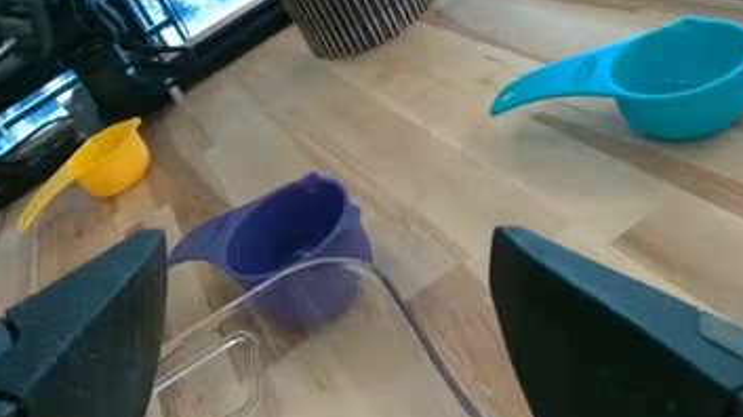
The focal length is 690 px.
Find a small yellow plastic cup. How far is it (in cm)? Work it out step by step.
Pixel: (106, 165)
Endpoints: (31, 201), (144, 145)
Apparent span = sqrt((144 - 31)^2 + (201 - 145)^2) = 126 px
Actual span: about 11.1 cm
Distance = focal length * actual span / apparent span = 690 * 11.1 / 126 = 60.8 cm
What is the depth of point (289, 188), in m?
0.388
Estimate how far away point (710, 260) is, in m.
0.273
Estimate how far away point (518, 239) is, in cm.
9.8
